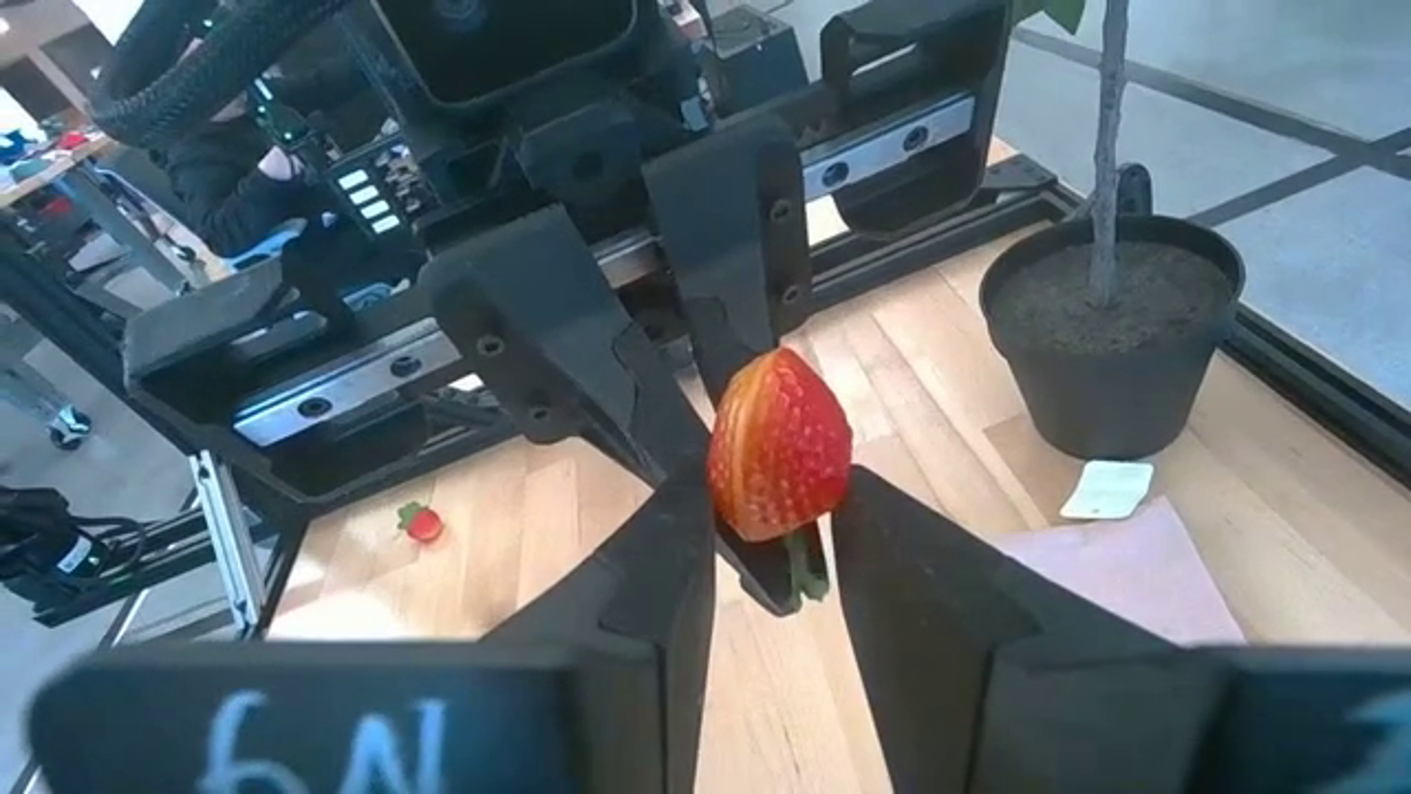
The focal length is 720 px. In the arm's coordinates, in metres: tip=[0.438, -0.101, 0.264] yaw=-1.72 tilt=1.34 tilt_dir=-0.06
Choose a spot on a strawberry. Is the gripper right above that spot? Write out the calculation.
Strawberry: pixel (781, 440)
Going straight down, the gripper lands at: (776, 521)
Error right in the picture ~ 0.006 m
Error up in the picture ~ -0.003 m
Picture right, in the arm's axes = (cos(yaw), sin(yaw)) = (cos(-1.72), sin(-1.72)) = (-0.149, -0.989)
Picture up, in the arm's axes = (-sin(yaw), cos(yaw)) = (0.989, -0.149)
Move = error right * picture right + error up * picture up = 0.006 * (-0.149, -0.989) + (-0.003) * (0.989, -0.149) = (-0.004, -0.005) m
Target = tip + move = (0.438, -0.101) + (-0.004, -0.005) = (0.434, -0.106) m
Length of the move = sqrt((-0.004)**2 + (-0.005)**2) = 0.006 m
Lined up (within 0.02 m)? 0.006 < 0.02, so yes
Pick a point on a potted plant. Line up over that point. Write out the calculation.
Potted plant: pixel (1110, 294)
Going straight down, the gripper lands at: (776, 521)
Error right in the picture ~ 0.149 m
Error up in the picture ~ 0.247 m
Picture right, in the arm's axes = (cos(yaw), sin(yaw)) = (cos(-1.72), sin(-1.72)) = (-0.149, -0.989)
Picture up, in the arm's axes = (-sin(yaw), cos(yaw)) = (0.989, -0.149)
Move = error right * picture right + error up * picture up = 0.149 * (-0.149, -0.989) + 0.247 * (0.989, -0.149) = (0.222, -0.184) m
Target = tip + move = (0.438, -0.101) + (0.222, -0.184) = (0.660, -0.285) m
Length of the move = sqrt(0.222**2 + (-0.184)**2) = 0.288 m
Lined up already (within 0.02 m)? 0.288 >= 0.02, so no
